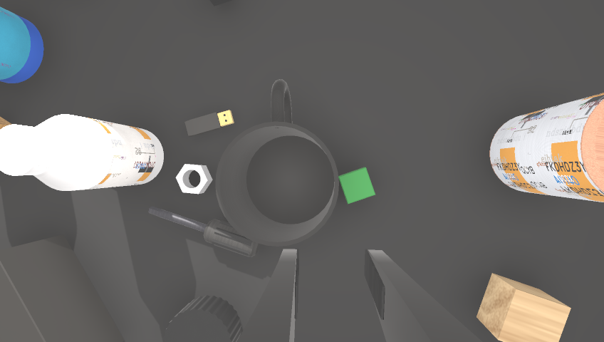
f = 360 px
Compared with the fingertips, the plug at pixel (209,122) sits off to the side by 0.097 m to the left.
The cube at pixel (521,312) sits 0.222 m from the gripper's fingertips.
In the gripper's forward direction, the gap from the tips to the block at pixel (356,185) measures 0.169 m.
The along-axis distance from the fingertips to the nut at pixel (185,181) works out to 0.197 m.
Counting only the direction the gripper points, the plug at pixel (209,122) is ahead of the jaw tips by 0.204 m.
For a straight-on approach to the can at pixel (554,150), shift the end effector 0.141 m to the right and 0.032 m up.
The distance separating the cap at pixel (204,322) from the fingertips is 0.218 m.
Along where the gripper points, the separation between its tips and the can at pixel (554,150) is 0.094 m.
